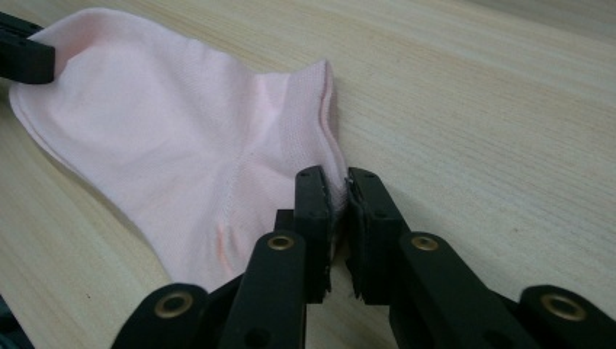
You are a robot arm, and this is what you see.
What's the camera depth reading for the point at column 612, row 237? Report lengths in mm. 95
What's the camera depth reading for the point at column 528, row 38? Report lengths in mm. 128
What's the camera depth reading for the point at column 394, row 87? Report lengths in mm. 132
